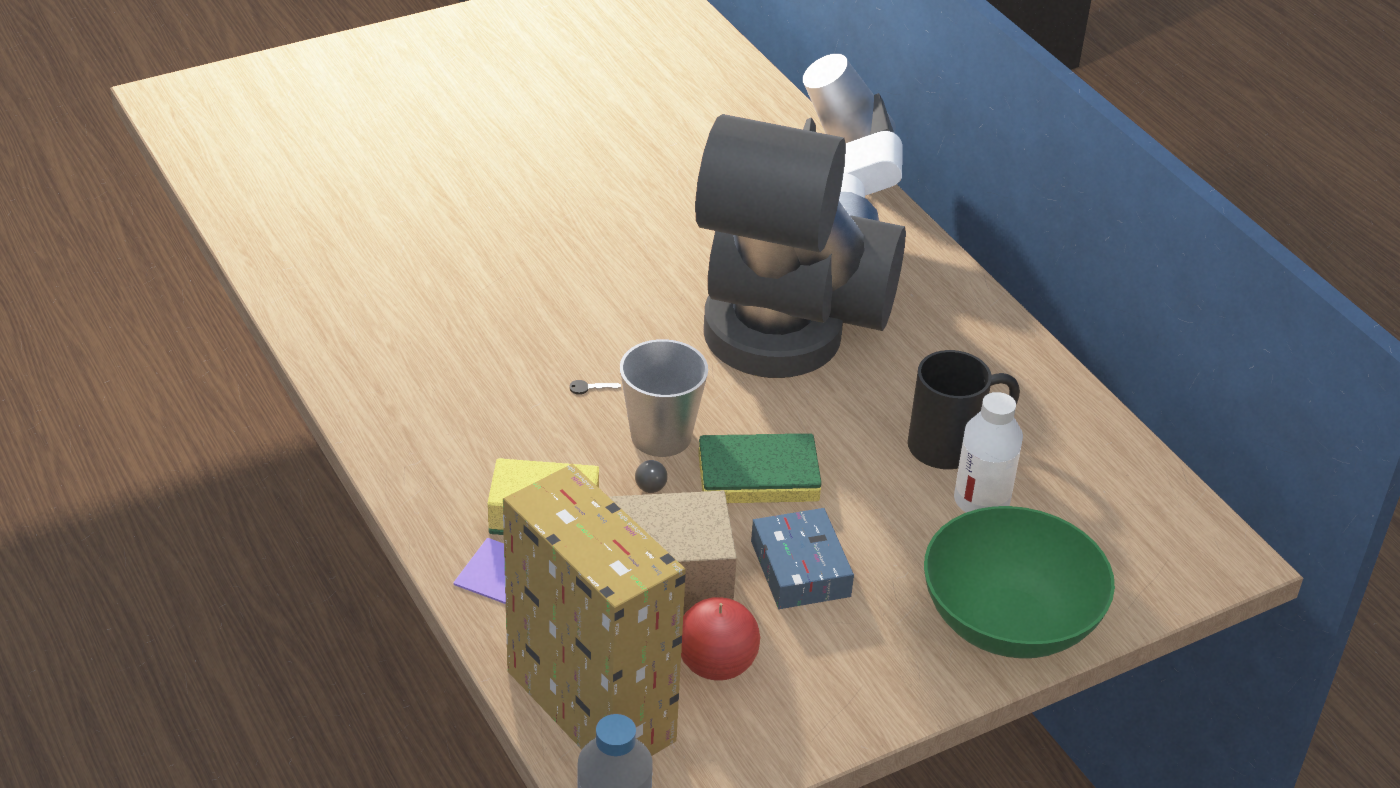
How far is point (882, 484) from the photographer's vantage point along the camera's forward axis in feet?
6.527

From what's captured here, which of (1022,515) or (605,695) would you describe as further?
(1022,515)

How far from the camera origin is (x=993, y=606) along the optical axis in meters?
1.872

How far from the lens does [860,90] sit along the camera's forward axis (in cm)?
228.0

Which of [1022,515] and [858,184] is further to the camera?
[858,184]

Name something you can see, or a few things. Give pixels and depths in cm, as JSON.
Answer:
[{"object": "sponge", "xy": [760, 467], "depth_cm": 196.5}, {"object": "mug", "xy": [949, 404], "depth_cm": 195.5}]

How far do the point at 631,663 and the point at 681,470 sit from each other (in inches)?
15.10

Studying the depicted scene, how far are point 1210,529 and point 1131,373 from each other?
260mm

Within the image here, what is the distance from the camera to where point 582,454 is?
200.3cm

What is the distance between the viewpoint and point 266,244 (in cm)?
222.6

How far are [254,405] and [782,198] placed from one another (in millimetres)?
1261

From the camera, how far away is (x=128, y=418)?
2.901 metres

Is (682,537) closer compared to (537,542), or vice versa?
(537,542)

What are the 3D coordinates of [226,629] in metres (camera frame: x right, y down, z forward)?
(-0.587, 0.292, 2.619)

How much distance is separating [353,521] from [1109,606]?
125.7 centimetres

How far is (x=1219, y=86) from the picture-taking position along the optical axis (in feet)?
11.973

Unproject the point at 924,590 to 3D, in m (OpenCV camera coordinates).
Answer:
(0.201, 0.176, 1.889)

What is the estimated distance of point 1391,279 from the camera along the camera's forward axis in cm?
325.7
